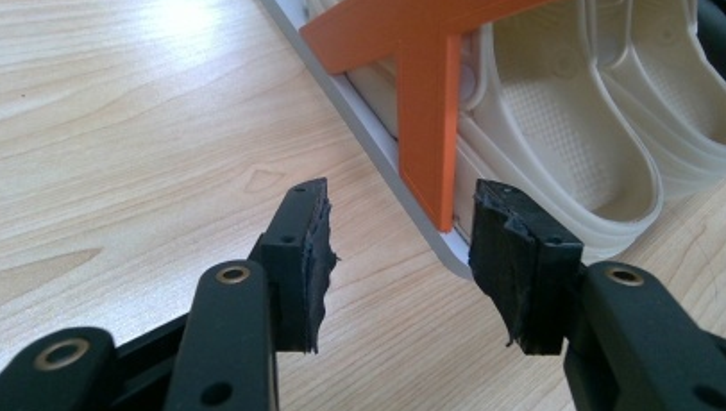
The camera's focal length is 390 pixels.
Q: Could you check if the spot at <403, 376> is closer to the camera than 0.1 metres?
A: no
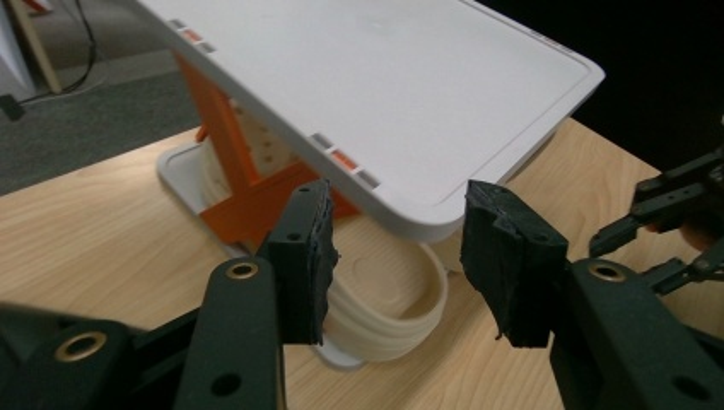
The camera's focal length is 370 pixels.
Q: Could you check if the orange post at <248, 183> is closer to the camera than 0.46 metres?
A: yes
